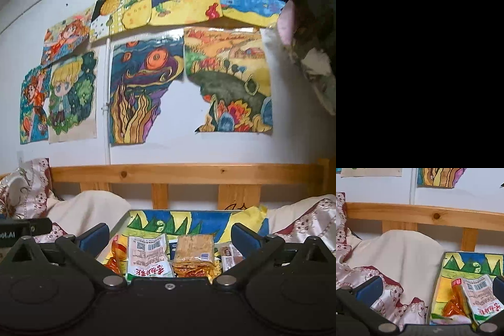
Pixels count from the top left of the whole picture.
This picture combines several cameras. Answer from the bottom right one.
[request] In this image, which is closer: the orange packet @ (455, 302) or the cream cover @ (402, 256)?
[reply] orange packet
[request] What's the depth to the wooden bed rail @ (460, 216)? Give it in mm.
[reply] 502
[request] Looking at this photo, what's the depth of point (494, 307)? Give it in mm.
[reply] 343
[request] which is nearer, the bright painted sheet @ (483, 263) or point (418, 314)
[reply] point (418, 314)
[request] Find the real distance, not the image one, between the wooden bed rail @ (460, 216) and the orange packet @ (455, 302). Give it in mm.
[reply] 266
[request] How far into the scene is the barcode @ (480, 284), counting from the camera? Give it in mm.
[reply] 409
